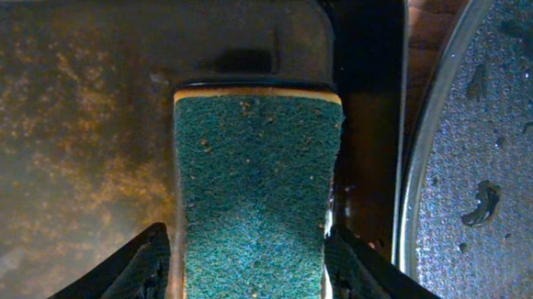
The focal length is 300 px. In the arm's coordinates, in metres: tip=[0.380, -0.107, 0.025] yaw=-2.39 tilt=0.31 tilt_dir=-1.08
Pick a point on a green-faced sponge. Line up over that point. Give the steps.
Green-faced sponge: pixel (255, 189)
Spot straight below the gripper: (244, 240)
Gap right in the image ≈ 0.003 m
Gap up in the image ≈ 0.018 m
Image right, in the arm's axes = (cos(yaw), sin(yaw)) = (cos(-2.39), sin(-2.39)) = (-0.731, -0.683)
Image up, in the arm's axes = (-sin(yaw), cos(yaw)) = (0.683, -0.731)
Move = gap right × image right + gap up × image up = 0.003 × (-0.731, -0.683) + 0.018 × (0.683, -0.731) = (0.010, -0.015) m
New position = tip + move = (0.380, -0.107) + (0.010, -0.015) = (0.390, -0.122) m
Distance to move = √(0.010² + (-0.015)²) = 0.018 m
Lined up before moving (within 0.02 m)? 0.018 < 0.02, so yes
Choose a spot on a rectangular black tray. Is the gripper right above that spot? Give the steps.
Rectangular black tray: pixel (61, 106)
Spot straight below the gripper: (244, 240)
Gap right in the image ≈ -0.067 m
Gap up in the image ≈ 0.041 m
Image right, in the arm's axes = (cos(yaw), sin(yaw)) = (cos(-2.39), sin(-2.39)) = (-0.731, -0.683)
Image up, in the arm's axes = (-sin(yaw), cos(yaw)) = (0.683, -0.731)
Move = gap right × image right + gap up × image up = -0.067 × (-0.731, -0.683) + 0.041 × (0.683, -0.731) = (0.077, 0.016) m
New position = tip + move = (0.380, -0.107) + (0.077, 0.016) = (0.457, -0.091) m
Distance to move = √(0.077² + 0.016²) = 0.079 m
Lined up (within 0.02 m)? 0.079 ≥ 0.02, so no
